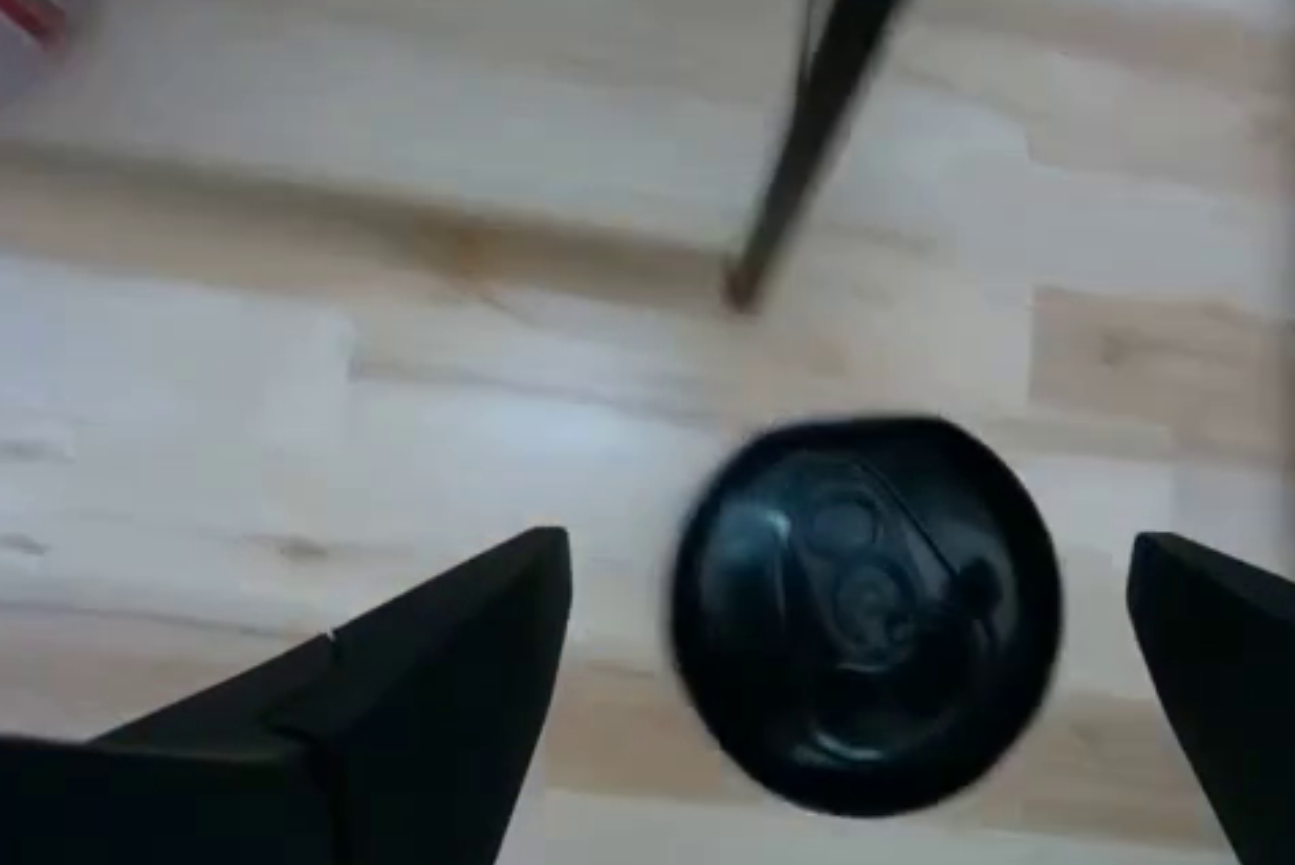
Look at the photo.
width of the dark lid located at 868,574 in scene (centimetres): 5
